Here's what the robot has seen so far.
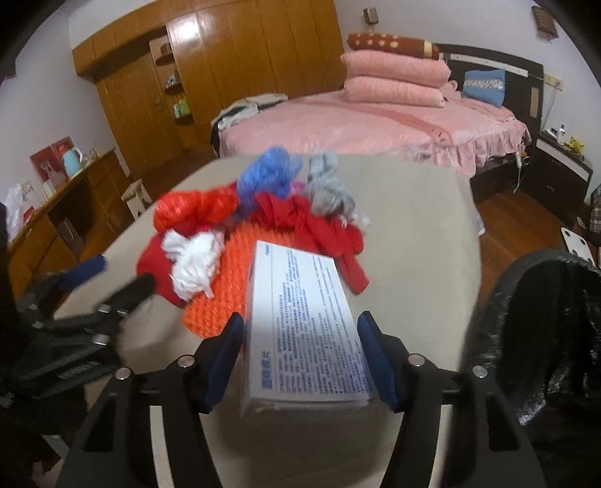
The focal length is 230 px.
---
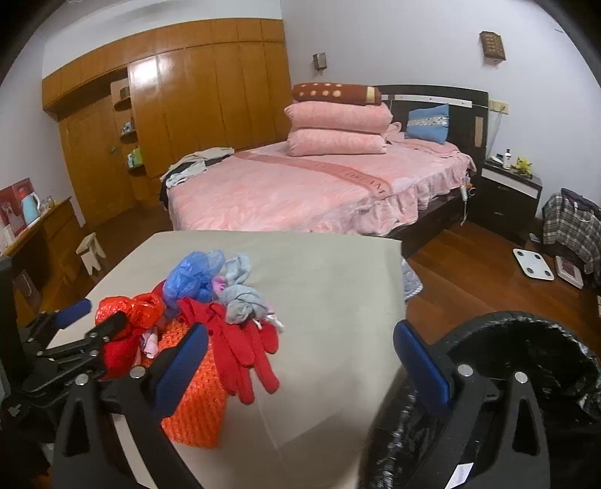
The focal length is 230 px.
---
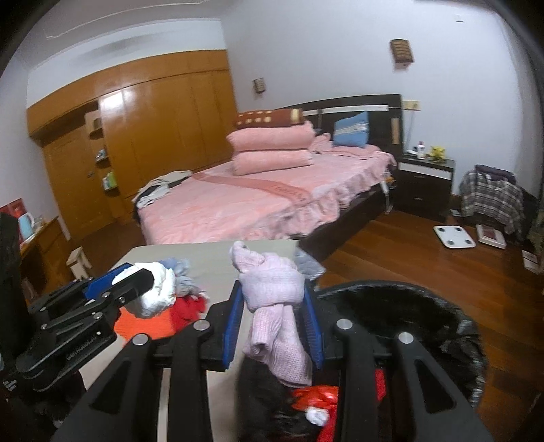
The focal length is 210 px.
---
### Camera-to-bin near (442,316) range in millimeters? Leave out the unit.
225

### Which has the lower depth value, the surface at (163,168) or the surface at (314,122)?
surface at (314,122)

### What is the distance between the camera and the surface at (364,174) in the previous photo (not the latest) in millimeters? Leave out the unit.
907

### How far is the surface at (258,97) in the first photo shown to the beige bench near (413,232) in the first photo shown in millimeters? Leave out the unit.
1891

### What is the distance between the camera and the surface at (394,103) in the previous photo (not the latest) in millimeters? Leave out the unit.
1745

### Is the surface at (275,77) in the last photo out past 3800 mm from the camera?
No

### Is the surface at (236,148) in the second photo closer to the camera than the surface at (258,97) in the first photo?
No

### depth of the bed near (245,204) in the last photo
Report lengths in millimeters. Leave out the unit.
972

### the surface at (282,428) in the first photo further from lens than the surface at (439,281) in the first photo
No

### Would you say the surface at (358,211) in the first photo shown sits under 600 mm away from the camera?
Yes

